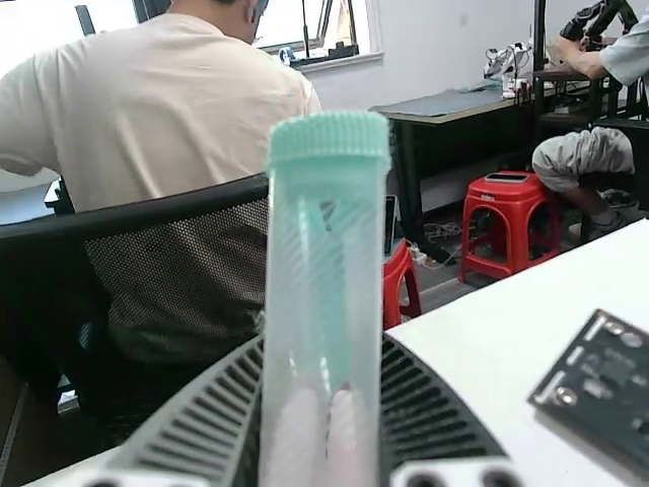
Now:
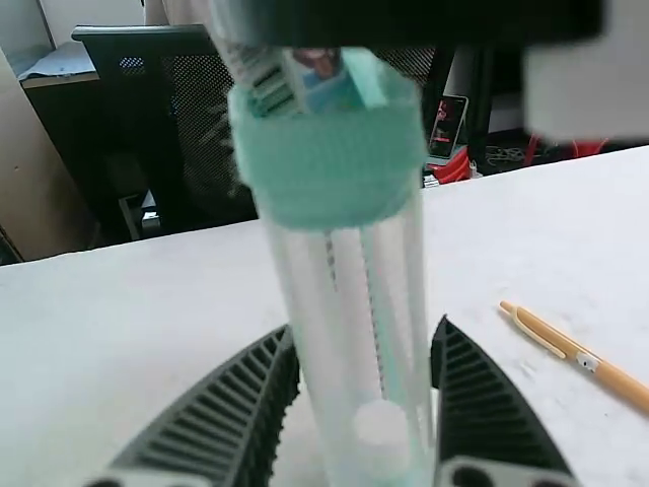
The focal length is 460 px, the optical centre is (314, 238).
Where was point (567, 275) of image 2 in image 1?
[526, 466]
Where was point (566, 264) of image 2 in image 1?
[522, 448]
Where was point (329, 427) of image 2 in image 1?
out of view
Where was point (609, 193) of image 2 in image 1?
[546, 330]
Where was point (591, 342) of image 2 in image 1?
out of view
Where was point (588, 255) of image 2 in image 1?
[543, 428]
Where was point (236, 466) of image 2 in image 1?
on the gripper
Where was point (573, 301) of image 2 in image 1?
out of view
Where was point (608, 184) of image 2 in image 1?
[542, 317]
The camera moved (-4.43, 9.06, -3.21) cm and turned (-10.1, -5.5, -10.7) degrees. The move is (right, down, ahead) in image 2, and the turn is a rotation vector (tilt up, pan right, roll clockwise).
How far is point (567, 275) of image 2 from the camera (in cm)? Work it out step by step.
Same point in image 1: (526, 466)
Lens distortion: small
Corrected for the turn = (526, 466) rotated by (10.1, 5.5, 10.7) degrees = (525, 417)
Parallax in y = 417 - 275 = 142 px
Pixels from centre = 417 - 238 = 179 px
Depth = (focal length * move down - pixels from centre * move ahead) / parallax = (460 * 9.06 - 179 * (-3.21)) / 142 = (4167.6 - (-574.59)) / 142 = 4742.19 / 142 = 33.4 cm
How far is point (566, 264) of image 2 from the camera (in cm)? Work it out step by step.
Same point in image 1: (522, 448)
Lens distortion: small
Corrected for the turn = (522, 448) rotated by (10.1, 5.5, 10.7) degrees = (526, 401)
Parallax in y = 401 - 264 = 137 px
Pixels from centre = 401 - 238 = 163 px
Depth = (focal length * move down - pixels from centre * move ahead) / parallax = (460 * 9.06 - 163 * (-3.21)) / 137 = (4167.6 - (-523.23)) / 137 = 4690.83 / 137 = 34.2 cm
